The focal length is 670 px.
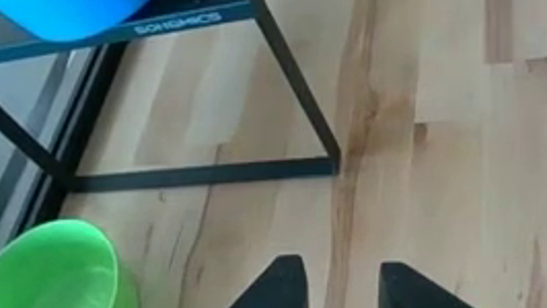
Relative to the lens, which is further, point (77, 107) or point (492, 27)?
point (77, 107)

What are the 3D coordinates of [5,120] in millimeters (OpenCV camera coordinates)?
(-187, -23, 469)

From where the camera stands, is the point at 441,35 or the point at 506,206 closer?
the point at 506,206

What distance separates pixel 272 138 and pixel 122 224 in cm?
12.5

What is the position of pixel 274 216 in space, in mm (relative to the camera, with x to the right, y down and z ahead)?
(1, 41, 434)

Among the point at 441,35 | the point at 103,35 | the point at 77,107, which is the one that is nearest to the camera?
the point at 103,35

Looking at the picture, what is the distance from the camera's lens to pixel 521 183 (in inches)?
14.96

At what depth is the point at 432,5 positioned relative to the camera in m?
0.49

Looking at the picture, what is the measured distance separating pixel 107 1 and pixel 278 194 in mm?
175

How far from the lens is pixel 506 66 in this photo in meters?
0.43

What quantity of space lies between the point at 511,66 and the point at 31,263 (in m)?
0.34

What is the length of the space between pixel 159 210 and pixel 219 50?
152mm

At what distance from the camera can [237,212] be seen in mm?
448

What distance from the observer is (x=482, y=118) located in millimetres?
416

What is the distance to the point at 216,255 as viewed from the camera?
1.425ft

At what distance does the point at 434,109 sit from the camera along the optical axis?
43.5cm

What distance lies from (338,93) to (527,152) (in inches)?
5.54

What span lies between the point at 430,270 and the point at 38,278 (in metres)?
0.27

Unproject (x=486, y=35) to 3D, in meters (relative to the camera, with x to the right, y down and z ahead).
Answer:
(0.146, -0.081, 0.454)

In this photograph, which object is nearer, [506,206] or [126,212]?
[506,206]

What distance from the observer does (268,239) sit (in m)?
0.42

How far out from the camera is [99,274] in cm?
45.2

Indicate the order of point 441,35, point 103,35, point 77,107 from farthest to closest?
point 77,107 > point 441,35 > point 103,35
